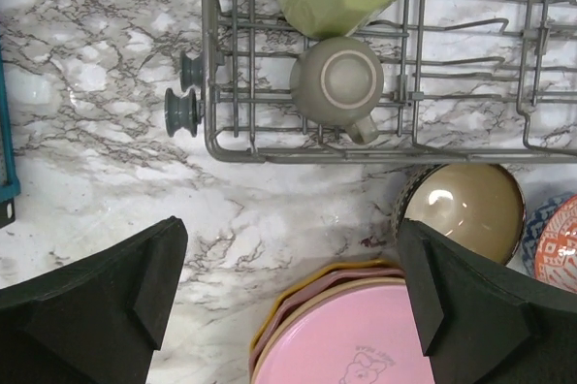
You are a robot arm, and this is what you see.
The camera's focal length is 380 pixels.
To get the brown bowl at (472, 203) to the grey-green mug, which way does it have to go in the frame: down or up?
up

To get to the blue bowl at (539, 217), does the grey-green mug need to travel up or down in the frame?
down

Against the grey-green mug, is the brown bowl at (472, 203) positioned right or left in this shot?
right

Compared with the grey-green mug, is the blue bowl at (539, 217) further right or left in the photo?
right

